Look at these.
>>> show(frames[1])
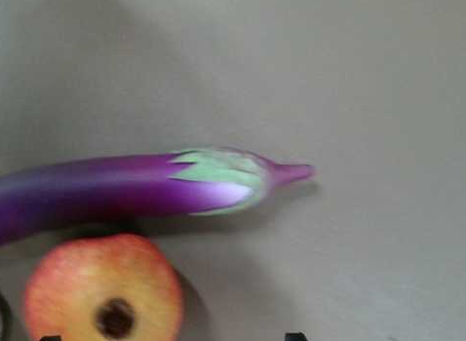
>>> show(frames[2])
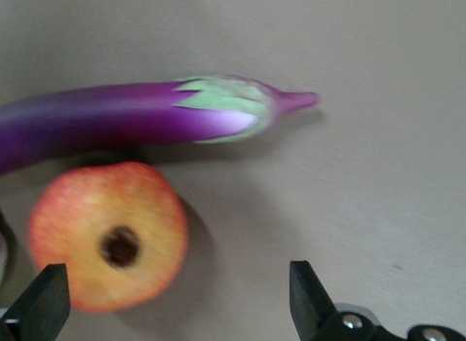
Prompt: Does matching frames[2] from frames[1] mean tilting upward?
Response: no

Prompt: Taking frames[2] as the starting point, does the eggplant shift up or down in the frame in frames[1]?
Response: down

